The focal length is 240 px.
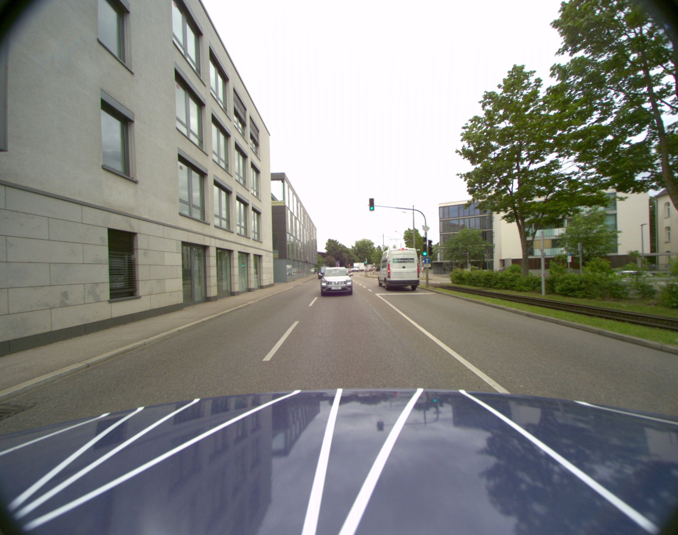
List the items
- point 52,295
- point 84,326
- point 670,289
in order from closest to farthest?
point 52,295 → point 84,326 → point 670,289

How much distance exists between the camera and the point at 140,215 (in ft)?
25.3

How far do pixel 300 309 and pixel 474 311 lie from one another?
675cm

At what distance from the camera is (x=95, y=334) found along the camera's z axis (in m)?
6.14

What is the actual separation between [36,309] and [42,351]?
882mm

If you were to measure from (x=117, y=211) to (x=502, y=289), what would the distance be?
61.5 ft

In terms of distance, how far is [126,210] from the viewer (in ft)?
23.5

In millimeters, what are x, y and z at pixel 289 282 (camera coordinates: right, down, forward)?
(-6306, 1563, 29675)

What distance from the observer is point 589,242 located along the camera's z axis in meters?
26.2

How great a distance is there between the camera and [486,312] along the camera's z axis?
872 centimetres

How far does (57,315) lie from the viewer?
5381 millimetres

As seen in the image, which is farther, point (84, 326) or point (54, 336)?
point (84, 326)

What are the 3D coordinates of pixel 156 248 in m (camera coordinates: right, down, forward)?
(-6.41, -0.76, 8.28)

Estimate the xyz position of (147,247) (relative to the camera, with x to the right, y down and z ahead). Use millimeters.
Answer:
(-6390, -763, 7892)

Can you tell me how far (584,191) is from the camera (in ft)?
34.5

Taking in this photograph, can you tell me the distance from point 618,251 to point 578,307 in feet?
111

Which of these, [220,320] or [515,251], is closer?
[220,320]

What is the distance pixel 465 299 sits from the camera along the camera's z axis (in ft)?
37.2

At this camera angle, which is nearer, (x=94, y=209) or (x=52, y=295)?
(x=52, y=295)

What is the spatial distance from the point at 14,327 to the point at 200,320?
154 inches

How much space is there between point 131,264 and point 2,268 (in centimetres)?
289

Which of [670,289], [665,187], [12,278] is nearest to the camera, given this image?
[12,278]

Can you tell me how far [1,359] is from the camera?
4428 mm
